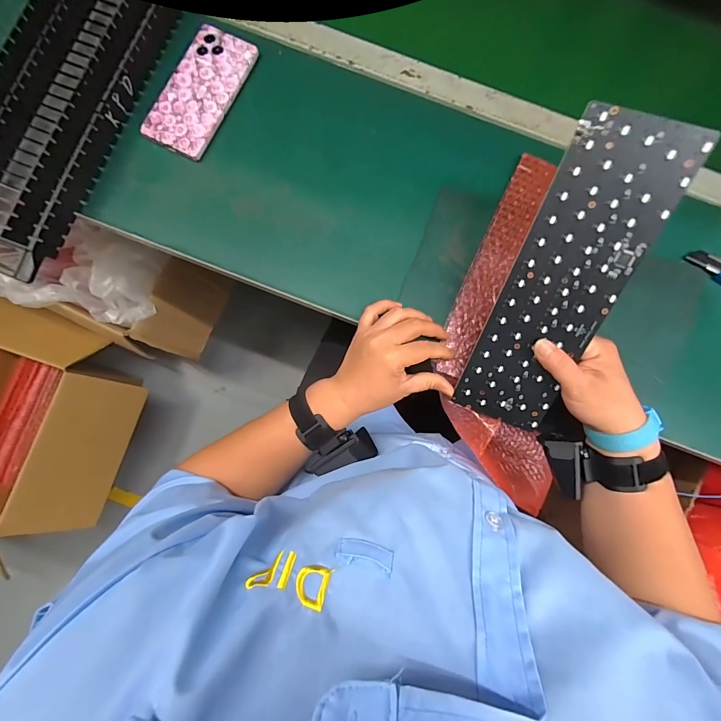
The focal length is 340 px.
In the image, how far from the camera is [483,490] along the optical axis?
26.9 centimetres

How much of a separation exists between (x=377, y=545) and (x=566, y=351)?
0.253 meters

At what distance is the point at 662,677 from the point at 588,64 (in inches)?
40.91

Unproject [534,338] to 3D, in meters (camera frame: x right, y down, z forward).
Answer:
(0.169, -0.021, 0.335)

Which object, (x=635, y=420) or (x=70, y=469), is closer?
(x=635, y=420)

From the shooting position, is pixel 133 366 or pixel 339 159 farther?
pixel 133 366

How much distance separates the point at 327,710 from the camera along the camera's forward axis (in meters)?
0.133

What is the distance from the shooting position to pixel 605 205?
0.283 metres

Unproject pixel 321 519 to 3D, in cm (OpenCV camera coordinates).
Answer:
(-2.5, 10.2, 22.1)

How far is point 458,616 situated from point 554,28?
1.065 metres

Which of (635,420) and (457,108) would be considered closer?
(635,420)

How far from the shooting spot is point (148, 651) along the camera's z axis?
0.490 feet

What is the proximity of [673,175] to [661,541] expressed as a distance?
32.3cm

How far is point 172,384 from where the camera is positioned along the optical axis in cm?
105.4

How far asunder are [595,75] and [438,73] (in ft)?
1.900

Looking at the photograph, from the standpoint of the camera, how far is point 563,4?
27.40 inches

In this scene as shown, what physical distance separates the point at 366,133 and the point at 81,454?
1006mm

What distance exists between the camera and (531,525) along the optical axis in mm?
257

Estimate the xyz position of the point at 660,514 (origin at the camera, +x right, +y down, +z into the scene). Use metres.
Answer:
(0.285, 0.146, 0.328)

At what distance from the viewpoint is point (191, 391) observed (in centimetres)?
108.4

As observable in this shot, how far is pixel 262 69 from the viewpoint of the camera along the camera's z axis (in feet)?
1.410

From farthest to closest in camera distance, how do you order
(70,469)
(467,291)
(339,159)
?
(70,469), (339,159), (467,291)

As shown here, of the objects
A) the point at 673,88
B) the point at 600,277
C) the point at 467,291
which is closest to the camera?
the point at 600,277
